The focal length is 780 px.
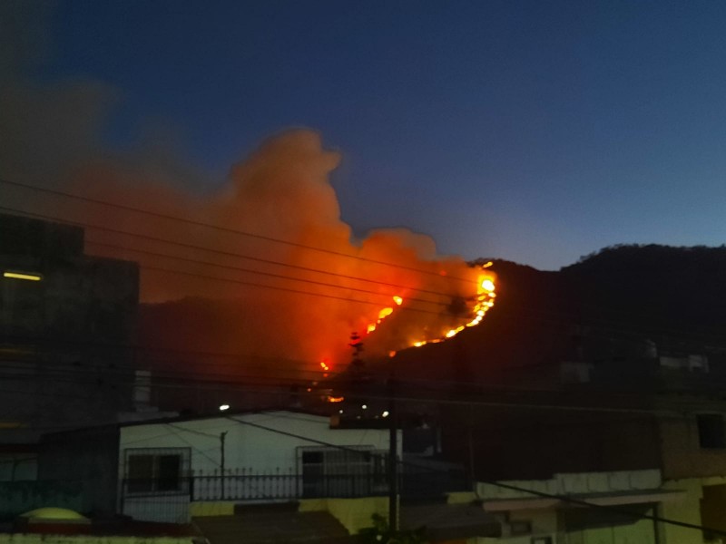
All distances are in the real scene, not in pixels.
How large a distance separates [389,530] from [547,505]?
290 inches

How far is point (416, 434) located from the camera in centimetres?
5653

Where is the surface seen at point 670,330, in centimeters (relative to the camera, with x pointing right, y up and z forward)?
(2454, -468, 6200)

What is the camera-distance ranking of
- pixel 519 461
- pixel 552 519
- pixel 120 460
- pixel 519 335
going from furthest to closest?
pixel 519 335, pixel 519 461, pixel 552 519, pixel 120 460

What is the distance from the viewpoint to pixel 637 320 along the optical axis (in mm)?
69500

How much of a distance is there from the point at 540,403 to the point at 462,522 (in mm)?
14465

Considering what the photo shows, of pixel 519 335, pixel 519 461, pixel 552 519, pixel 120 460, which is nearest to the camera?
pixel 120 460

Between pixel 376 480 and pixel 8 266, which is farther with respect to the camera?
pixel 8 266

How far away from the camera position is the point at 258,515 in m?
20.2

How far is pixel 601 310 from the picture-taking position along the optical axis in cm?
7388

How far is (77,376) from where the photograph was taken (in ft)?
121

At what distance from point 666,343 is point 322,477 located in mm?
43454

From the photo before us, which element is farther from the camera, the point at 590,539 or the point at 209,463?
the point at 590,539

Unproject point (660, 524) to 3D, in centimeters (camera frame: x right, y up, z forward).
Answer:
(1123, -955, 2933)

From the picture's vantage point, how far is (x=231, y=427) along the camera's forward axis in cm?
2281

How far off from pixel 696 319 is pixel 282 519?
57966 millimetres

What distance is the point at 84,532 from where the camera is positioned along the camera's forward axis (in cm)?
1500

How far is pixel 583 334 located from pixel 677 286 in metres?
28.6

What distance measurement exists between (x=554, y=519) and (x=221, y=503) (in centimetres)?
1217

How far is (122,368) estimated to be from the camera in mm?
32531

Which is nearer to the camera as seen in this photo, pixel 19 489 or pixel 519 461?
pixel 19 489

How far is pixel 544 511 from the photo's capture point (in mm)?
25766

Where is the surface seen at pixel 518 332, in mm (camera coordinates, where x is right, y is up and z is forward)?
(14152, -5487, 70562)
